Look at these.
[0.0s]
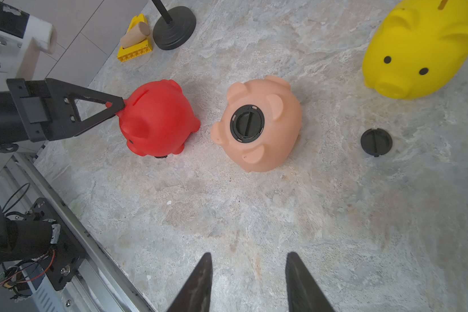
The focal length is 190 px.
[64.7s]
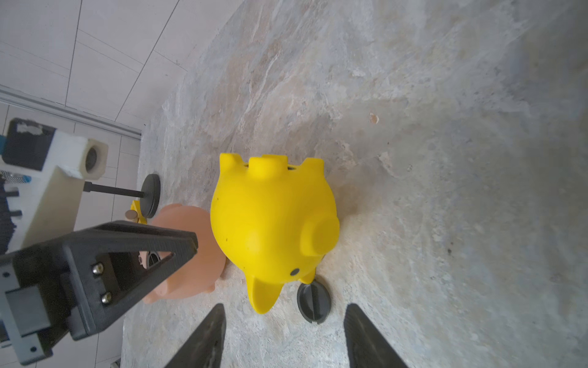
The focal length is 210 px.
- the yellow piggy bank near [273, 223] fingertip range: 5.2 centimetres
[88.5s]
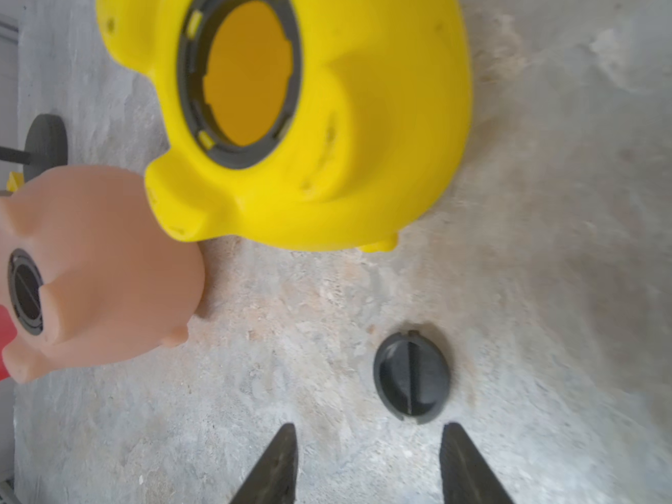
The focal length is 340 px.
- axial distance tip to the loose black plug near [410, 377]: 5.1 centimetres
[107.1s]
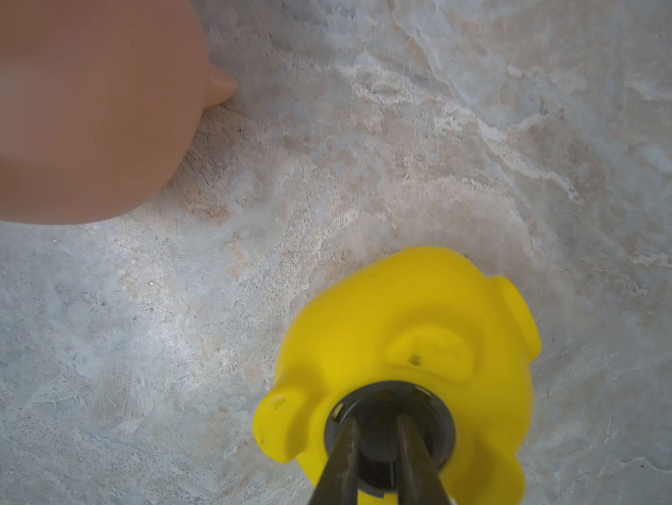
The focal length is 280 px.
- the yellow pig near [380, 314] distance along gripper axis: 2.1 centimetres
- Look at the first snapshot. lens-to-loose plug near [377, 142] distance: 26.2 centimetres
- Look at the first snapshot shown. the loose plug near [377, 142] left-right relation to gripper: right
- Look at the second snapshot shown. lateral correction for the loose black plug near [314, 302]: right
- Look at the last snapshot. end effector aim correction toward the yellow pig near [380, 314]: right 0.0 centimetres; up 2.9 centimetres
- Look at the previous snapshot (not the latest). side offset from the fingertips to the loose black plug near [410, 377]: right 1.8 centimetres
